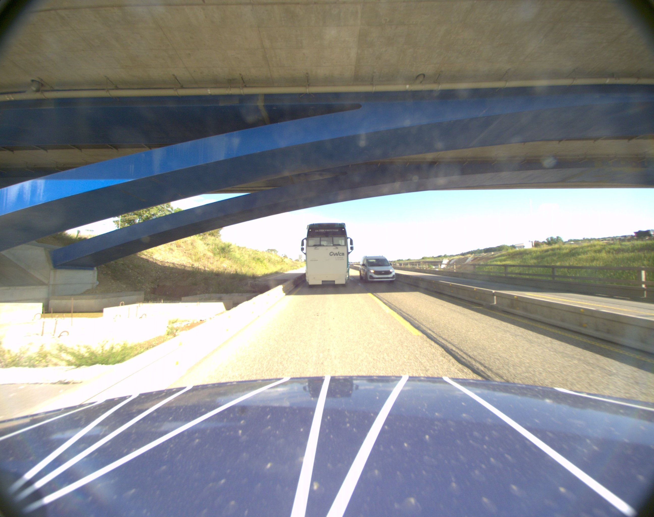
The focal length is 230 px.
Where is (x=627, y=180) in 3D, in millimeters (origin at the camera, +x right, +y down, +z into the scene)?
(17678, -4753, 13553)

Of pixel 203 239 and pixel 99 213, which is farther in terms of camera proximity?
pixel 203 239

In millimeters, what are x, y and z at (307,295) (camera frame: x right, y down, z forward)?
(-990, 1657, 10994)

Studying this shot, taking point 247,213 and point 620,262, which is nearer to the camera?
point 247,213

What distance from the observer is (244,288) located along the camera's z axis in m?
17.5

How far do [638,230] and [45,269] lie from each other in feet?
243

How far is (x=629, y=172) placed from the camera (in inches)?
493

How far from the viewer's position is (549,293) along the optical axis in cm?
1147

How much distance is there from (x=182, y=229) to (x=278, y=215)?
5318 millimetres

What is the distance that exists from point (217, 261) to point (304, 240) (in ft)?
54.9

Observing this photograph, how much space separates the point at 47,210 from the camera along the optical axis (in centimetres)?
731

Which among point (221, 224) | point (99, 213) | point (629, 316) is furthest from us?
point (221, 224)

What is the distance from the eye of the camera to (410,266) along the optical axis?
36822 millimetres

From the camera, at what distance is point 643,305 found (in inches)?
329

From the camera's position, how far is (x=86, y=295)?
1305cm

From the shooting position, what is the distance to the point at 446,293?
30.4 feet

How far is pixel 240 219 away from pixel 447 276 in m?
20.4

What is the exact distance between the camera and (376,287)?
13.3 m

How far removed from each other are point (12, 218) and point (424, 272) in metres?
31.4

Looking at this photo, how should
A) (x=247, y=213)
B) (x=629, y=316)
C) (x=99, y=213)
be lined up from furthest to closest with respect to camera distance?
1. (x=247, y=213)
2. (x=99, y=213)
3. (x=629, y=316)

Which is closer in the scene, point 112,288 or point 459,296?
point 459,296

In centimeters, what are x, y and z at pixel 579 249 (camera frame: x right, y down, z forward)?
(4841, -215, 4429)

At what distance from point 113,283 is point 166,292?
3.03 m
